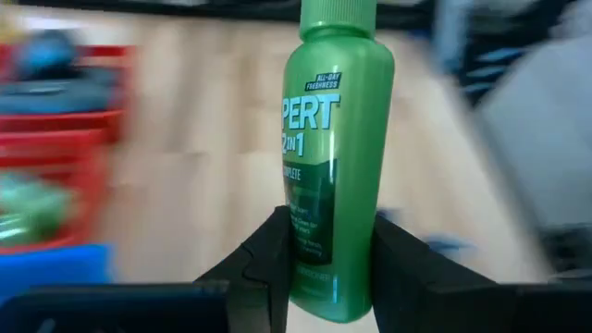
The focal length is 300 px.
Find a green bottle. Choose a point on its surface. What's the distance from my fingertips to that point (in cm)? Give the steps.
Where the fingertips would meet: pixel (326, 221), depth ≈ 11.0 cm
Green bottle: pixel (339, 67), depth ≈ 7.8 cm
Ahead = object depth - fingertip depth = 7.8 - 11.0 = -3.2 cm
Right of the fingertips ≈ 0.1 cm
Down from the fingertips ≈ -4.6 cm
Total distance = √(ahead² + right² + down²) = √((-3.2)² + 0.1² + (-4.6)²) = 5.6 cm
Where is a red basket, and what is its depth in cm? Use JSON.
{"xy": [58, 155], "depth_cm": 30.4}
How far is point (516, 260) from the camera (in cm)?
31.1
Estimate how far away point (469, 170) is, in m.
0.37
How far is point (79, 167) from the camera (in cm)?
30.9
